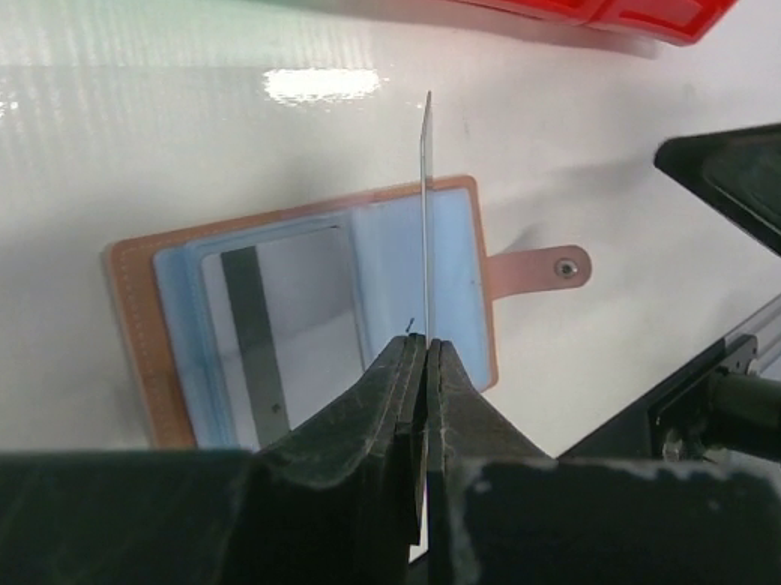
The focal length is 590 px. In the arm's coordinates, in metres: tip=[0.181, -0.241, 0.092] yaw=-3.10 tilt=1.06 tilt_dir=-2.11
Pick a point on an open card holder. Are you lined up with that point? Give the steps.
Open card holder: at (406, 269)
Going straight down, the gripper lands at: (278, 315)
Error right in the picture: about 0.060 m
Error up in the picture: about 0.014 m
Picture right, in the arm's axes = (cos(yaw), sin(yaw)) = (cos(-3.10), sin(-3.10)) = (-0.999, -0.042)
Picture up, in the arm's axes = (-sin(yaw), cos(yaw)) = (0.042, -0.999)
Move = error right * picture right + error up * picture up = 0.060 * (-0.999, -0.042) + 0.014 * (0.042, -0.999) = (-0.059, -0.017) m
Target = tip + move = (0.181, -0.241) + (-0.059, -0.017) = (0.122, -0.258) m
Distance to move = sqrt((-0.059)^2 + (-0.017)^2) = 0.061 m
Lined up (within 0.02 m)? 0.061 >= 0.02, so no
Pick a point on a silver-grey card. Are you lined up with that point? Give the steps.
Silver-grey card: at (311, 329)
Going straight down, the gripper lands at: (278, 315)
Error right in the picture: about 0.014 m
Error up in the picture: about -0.007 m
Picture right, in the arm's axes = (cos(yaw), sin(yaw)) = (cos(-3.10), sin(-3.10)) = (-0.999, -0.042)
Picture up, in the arm's axes = (-sin(yaw), cos(yaw)) = (0.042, -0.999)
Move = error right * picture right + error up * picture up = 0.014 * (-0.999, -0.042) + (-0.007) * (0.042, -0.999) = (-0.014, 0.006) m
Target = tip + move = (0.181, -0.241) + (-0.014, 0.006) = (0.167, -0.235) m
Distance to move = sqrt((-0.014)^2 + 0.006^2) = 0.015 m
Lined up (within 0.02 m)? 0.015 < 0.02, so yes
